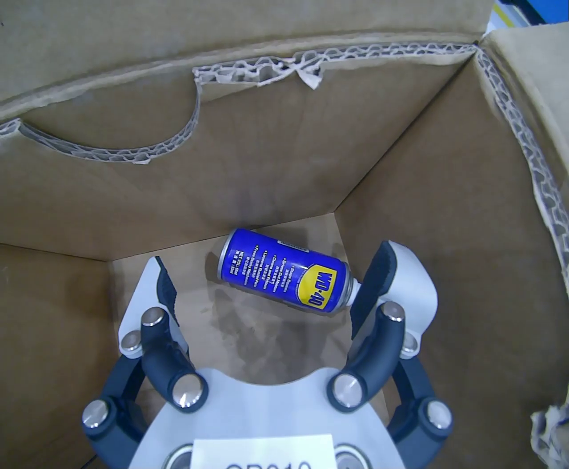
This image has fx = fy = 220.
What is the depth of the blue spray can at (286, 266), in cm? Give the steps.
Real size ≈ 4.1 cm
Opposite edges: (276, 300), (293, 246)
Size in the image = √((293 − 276)² + (300 − 246)²) = 57 px
Distance from the camera = focal length × real size / size in the image = 220 × 4.1 / 57 = 15.8 cm
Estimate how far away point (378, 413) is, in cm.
17.4
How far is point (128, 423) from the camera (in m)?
0.066
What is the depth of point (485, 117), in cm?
6.8
